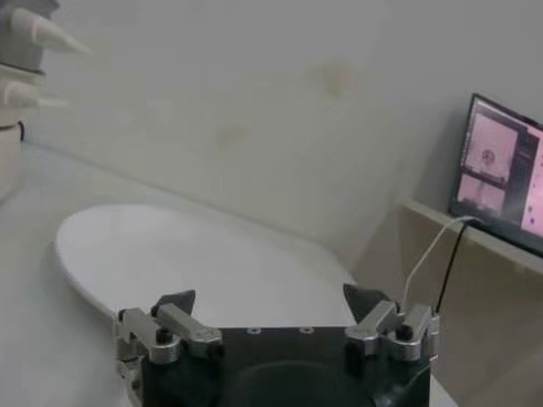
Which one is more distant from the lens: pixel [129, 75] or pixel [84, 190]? Pixel [129, 75].
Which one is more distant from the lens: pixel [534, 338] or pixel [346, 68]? Pixel [534, 338].
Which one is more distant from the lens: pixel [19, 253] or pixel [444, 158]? Pixel [444, 158].
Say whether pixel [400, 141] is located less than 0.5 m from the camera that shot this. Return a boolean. False
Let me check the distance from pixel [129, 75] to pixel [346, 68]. 0.414 m.
